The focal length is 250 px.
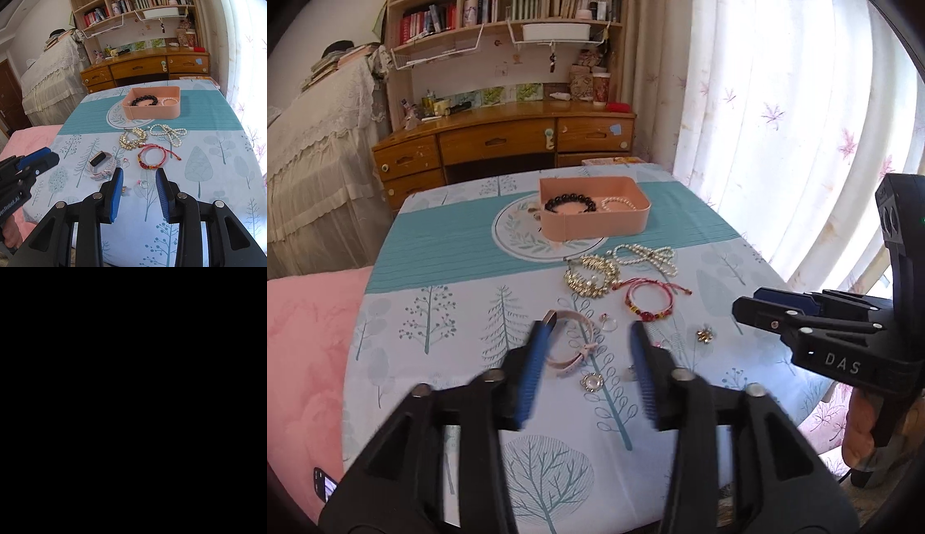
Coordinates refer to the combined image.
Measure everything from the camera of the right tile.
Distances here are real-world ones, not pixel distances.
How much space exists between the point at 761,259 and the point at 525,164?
0.938 meters

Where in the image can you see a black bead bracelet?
(571, 202)

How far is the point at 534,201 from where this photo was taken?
0.466 m

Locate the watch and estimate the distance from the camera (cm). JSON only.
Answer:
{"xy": [574, 342], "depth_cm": 25.7}

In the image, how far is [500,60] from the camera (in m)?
1.035

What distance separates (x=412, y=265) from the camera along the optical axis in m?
0.323

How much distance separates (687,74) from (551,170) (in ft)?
2.021

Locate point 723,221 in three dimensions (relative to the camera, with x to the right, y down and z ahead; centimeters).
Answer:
(26.5, -7.1, 45.1)

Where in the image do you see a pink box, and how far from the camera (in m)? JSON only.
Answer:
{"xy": [596, 226], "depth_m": 0.374}

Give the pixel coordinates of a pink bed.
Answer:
(304, 370)

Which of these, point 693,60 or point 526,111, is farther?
point 526,111

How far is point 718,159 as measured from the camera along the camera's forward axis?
1.917 ft

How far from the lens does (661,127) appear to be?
34.95 inches

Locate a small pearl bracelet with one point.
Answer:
(618, 200)

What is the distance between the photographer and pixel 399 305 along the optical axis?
267 millimetres

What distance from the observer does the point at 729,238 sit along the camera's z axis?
40.9 cm

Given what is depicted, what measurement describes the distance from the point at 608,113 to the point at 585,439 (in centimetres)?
105.8

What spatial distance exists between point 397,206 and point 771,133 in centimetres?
140.6

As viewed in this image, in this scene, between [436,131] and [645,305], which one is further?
[436,131]

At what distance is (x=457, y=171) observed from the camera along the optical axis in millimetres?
933

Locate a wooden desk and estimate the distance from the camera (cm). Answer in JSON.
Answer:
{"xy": [506, 140], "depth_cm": 89.9}

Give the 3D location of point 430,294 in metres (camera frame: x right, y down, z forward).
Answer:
(-0.213, 0.049, 0.288)

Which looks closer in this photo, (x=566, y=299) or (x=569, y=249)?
(x=566, y=299)
